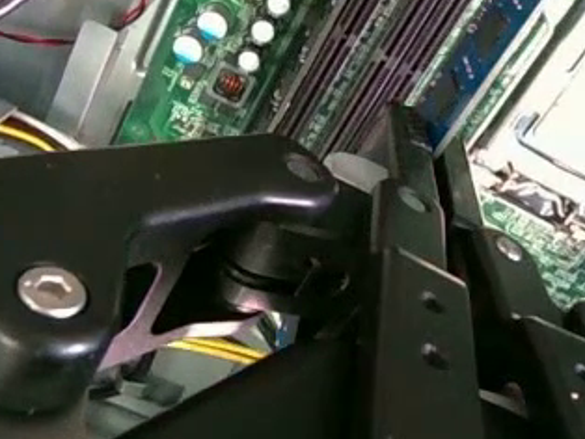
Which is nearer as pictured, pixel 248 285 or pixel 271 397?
pixel 271 397

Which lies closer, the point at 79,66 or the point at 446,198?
the point at 446,198

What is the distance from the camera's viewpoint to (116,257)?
83 millimetres

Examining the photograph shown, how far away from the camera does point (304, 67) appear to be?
0.20 metres

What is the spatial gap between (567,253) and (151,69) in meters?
0.14

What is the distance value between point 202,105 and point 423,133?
0.08 m

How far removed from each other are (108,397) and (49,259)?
22.9 centimetres

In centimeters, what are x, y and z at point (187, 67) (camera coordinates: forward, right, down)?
(20.9, -2.9, -4.2)

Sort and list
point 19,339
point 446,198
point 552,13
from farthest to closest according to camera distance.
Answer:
point 552,13 > point 446,198 > point 19,339

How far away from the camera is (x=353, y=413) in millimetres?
77

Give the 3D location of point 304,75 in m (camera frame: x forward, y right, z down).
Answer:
(0.201, 0.004, -0.039)

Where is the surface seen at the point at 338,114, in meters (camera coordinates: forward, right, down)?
(0.209, 0.013, -0.030)

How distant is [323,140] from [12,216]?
13.9 centimetres

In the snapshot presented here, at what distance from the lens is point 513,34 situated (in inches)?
5.82

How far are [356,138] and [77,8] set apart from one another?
0.09 metres

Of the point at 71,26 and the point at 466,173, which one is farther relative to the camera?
the point at 71,26

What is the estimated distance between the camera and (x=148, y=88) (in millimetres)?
216

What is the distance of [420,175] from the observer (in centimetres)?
13.7

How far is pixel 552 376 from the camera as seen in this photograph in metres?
0.09

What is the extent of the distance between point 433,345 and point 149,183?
0.136 ft

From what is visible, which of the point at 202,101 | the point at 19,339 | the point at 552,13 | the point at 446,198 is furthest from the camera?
the point at 202,101

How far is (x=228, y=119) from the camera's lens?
0.22m

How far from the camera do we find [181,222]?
3.78 inches
